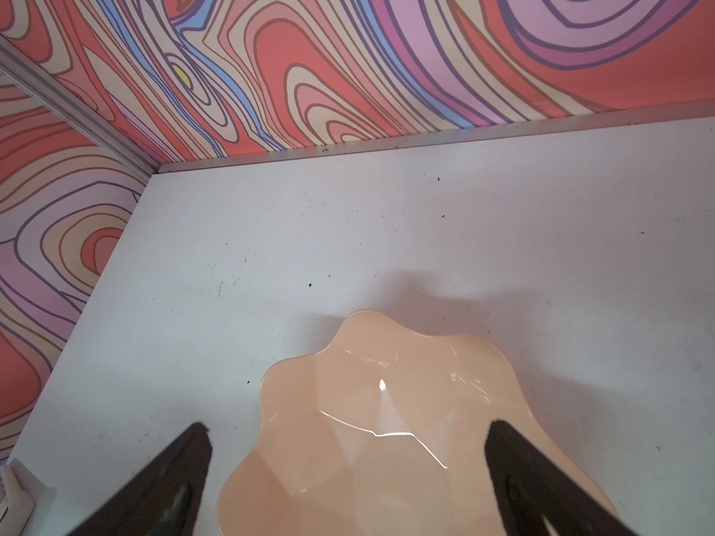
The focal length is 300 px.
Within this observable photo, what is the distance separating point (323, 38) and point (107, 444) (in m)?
0.543

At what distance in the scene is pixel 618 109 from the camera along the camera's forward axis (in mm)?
329

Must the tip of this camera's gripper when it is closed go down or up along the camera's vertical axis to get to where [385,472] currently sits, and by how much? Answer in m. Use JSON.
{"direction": "down", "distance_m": 0.111}

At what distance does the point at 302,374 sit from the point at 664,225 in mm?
326

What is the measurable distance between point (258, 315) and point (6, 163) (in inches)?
19.64

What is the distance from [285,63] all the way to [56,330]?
0.604 m

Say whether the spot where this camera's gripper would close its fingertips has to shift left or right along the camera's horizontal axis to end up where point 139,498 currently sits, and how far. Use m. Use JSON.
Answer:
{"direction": "left", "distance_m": 0.042}

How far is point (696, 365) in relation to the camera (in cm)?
22.1

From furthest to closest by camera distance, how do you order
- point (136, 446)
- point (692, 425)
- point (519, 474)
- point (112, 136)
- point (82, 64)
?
point (112, 136) → point (82, 64) → point (136, 446) → point (692, 425) → point (519, 474)

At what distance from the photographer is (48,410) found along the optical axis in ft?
1.460

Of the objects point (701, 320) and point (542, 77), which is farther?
point (542, 77)

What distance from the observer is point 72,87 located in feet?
1.624

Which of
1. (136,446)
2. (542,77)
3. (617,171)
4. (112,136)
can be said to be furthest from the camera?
(112,136)

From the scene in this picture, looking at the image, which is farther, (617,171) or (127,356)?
(127,356)

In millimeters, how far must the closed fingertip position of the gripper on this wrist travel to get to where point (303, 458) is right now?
202

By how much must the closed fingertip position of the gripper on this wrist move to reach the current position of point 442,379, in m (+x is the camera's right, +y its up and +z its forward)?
(0.071, -0.033, 0.146)

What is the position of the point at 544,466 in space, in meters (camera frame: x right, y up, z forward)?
(0.045, -0.045, 0.075)

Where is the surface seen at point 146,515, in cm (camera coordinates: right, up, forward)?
(-4.5, -5.0, 6.3)

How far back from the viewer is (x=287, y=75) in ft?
1.271

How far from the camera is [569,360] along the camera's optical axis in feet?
0.808

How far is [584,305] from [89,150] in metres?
0.803

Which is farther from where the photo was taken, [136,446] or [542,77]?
[136,446]

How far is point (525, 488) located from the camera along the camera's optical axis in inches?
3.10

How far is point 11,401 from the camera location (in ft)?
1.589

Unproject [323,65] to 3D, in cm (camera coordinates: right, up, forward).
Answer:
(-4.2, 23.2, 36.5)

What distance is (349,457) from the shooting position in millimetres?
267

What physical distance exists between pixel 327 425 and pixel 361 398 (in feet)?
0.126
